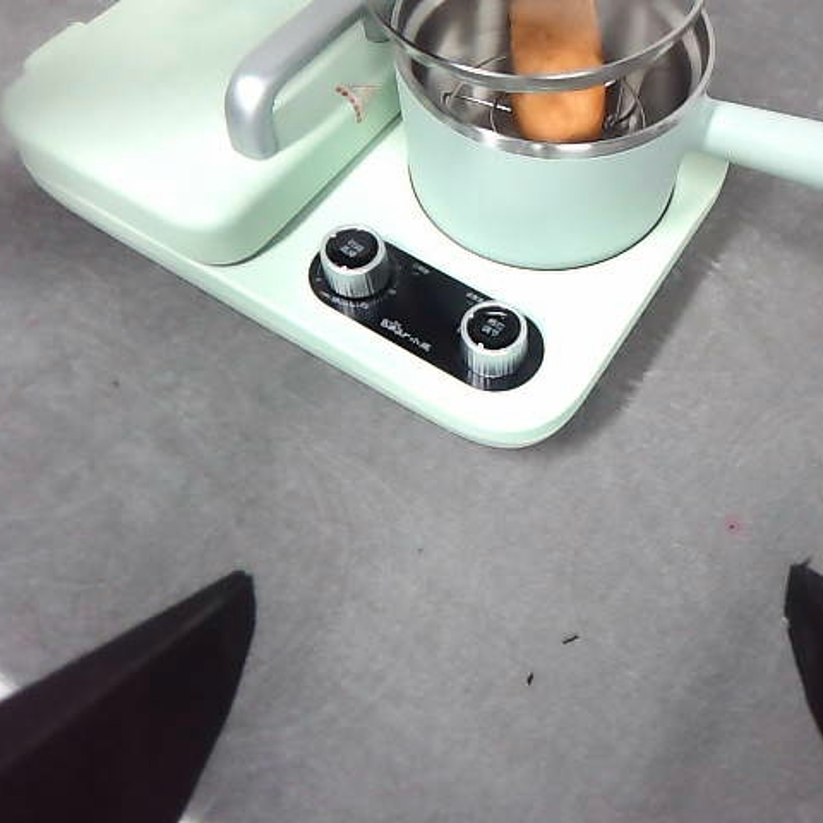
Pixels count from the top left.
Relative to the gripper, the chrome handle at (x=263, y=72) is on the left.
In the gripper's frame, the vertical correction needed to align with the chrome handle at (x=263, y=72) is 8.8 cm up.
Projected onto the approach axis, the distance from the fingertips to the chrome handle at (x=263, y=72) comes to 30.4 cm.
